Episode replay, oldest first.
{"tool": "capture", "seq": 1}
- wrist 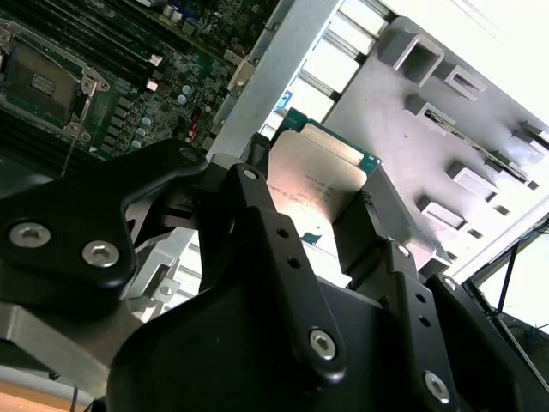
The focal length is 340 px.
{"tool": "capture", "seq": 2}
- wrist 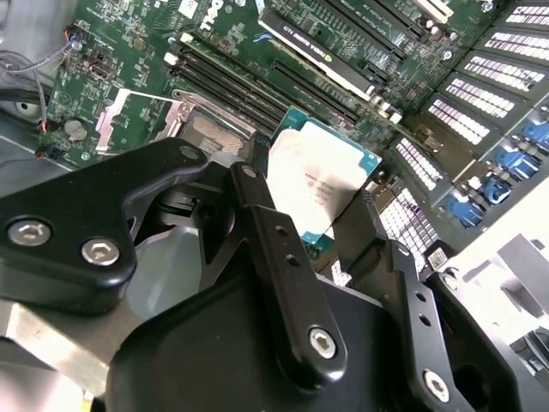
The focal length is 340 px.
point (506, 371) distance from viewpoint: 8.5 cm
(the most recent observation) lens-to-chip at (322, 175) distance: 14.5 cm
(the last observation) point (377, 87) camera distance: 29.4 cm
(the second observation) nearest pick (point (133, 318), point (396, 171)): point (133, 318)
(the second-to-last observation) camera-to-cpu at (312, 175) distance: 14.4 cm
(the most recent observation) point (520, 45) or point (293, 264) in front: point (293, 264)
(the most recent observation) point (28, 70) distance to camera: 30.5 cm
